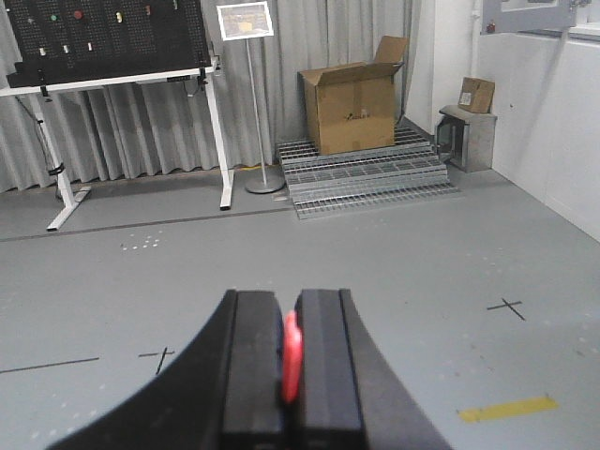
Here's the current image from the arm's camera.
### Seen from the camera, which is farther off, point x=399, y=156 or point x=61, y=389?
point x=399, y=156

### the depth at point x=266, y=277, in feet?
6.7

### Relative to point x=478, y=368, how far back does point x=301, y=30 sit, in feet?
5.5

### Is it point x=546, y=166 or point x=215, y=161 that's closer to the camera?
point x=546, y=166

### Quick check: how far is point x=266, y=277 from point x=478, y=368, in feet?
3.0

